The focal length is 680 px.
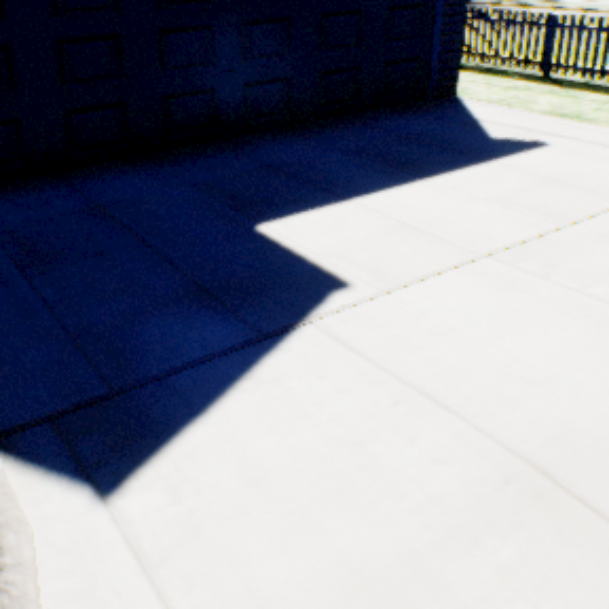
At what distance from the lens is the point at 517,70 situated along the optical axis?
15.1 m

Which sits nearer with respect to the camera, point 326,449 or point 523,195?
point 326,449

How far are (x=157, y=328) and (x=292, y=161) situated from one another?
14.8 ft

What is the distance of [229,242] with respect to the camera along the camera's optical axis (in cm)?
687

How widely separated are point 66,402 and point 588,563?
10.3ft

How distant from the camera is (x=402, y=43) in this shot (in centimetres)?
1165

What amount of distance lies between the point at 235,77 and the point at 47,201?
3677mm

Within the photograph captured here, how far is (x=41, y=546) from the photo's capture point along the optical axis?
3511 millimetres

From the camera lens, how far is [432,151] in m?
9.72

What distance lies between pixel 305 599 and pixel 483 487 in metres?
1.22

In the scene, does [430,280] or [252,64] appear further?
[252,64]

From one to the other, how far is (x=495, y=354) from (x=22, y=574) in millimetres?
3421

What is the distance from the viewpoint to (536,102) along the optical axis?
40.8 ft

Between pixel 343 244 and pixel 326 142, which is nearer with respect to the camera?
pixel 343 244

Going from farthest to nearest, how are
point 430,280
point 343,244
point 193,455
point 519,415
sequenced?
point 343,244, point 430,280, point 519,415, point 193,455

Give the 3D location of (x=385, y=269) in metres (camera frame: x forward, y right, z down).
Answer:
(6.42, 0.73, -0.37)

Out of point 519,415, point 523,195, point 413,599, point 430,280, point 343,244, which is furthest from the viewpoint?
point 523,195

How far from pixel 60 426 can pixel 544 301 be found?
394 centimetres

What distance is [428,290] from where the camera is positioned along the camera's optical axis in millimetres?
6079

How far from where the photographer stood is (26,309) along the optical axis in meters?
5.59

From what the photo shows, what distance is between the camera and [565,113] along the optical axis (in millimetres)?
11730

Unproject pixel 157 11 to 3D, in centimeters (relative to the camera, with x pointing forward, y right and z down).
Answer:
(863, -201, -403)

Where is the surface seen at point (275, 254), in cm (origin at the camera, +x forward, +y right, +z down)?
(664, -30, -52)
